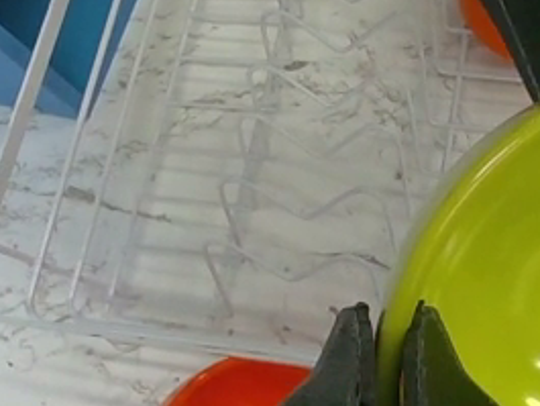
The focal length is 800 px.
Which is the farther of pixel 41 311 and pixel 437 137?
pixel 41 311

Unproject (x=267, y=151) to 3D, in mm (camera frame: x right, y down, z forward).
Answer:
(0, -30, 479)

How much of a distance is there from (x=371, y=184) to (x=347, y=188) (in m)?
0.014

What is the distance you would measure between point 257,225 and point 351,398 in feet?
1.207

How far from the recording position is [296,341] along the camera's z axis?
1.425 feet

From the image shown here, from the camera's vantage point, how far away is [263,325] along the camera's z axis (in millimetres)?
444

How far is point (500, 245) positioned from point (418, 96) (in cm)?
31.0

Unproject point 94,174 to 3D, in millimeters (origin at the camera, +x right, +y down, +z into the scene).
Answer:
(-104, -17, 511)

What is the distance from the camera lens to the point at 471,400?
95mm

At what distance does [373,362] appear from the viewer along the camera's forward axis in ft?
0.369

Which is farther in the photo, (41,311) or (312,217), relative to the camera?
(41,311)

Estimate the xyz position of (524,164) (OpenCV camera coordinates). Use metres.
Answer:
(0.049, -0.008, 0.150)

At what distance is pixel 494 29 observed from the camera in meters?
0.421

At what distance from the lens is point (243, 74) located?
1.648ft

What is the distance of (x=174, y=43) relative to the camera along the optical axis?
0.526 metres

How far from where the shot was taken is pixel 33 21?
0.550 metres

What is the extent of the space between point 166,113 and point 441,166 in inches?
6.91

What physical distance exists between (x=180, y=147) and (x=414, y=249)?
0.382 meters

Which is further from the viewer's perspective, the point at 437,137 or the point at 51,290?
the point at 51,290

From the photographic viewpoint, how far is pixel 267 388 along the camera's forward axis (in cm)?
36.0

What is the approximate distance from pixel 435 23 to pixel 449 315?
34.4 centimetres
